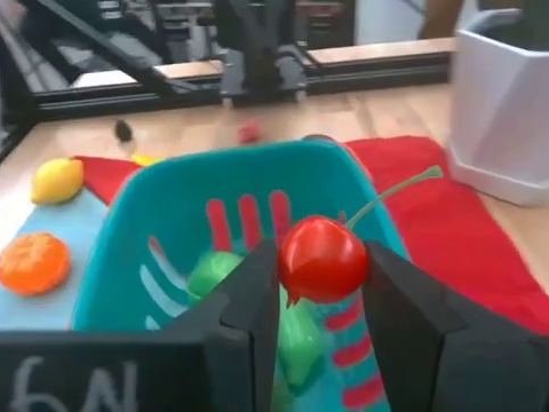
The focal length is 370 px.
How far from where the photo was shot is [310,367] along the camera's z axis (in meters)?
0.235

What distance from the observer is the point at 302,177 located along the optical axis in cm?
29.9

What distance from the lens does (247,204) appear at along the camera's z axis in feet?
1.036

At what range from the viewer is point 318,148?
0.279 meters

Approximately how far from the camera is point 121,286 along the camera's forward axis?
0.729ft

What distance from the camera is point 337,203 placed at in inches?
10.97

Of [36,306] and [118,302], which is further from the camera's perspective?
[36,306]

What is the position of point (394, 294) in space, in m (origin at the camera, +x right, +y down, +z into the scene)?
(0.026, 0.020, 0.082)

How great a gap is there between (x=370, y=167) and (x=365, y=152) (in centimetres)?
2.8

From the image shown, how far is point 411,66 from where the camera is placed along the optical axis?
564 mm

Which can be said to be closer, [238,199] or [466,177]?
[238,199]

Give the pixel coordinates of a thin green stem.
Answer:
[392, 190]

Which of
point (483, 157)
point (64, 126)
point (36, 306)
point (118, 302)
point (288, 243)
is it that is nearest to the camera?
point (288, 243)

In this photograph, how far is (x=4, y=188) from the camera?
0.444 m

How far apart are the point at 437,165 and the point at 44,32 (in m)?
0.534

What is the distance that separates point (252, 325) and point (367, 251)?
0.048m

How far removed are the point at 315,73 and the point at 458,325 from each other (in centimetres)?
55.5

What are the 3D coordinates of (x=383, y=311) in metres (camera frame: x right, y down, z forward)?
(0.026, 0.025, 0.088)
